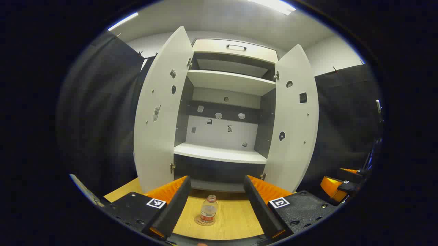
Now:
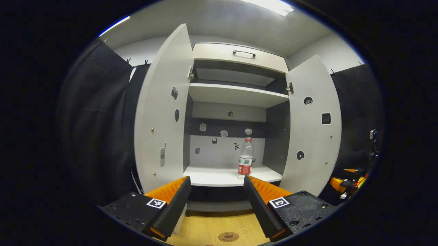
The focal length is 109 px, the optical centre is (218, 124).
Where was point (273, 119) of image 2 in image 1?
[265, 105]
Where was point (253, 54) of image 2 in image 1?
[244, 47]
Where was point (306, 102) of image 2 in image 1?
[287, 86]
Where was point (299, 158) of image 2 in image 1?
[281, 138]
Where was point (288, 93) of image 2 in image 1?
[275, 80]
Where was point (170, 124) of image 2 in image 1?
[167, 94]
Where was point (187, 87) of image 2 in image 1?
[185, 72]
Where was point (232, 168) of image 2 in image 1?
[224, 148]
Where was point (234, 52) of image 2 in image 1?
[228, 45]
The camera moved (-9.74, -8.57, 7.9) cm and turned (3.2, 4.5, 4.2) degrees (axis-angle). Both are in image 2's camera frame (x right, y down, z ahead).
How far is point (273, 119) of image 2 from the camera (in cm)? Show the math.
In image 1: (265, 105)
Lens distortion: too large to triangulate
Estimated depth ≈ 62.1 cm
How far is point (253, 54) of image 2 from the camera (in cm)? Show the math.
In image 1: (244, 47)
Lens distortion: too large to triangulate
Estimated depth ≈ 42.4 cm
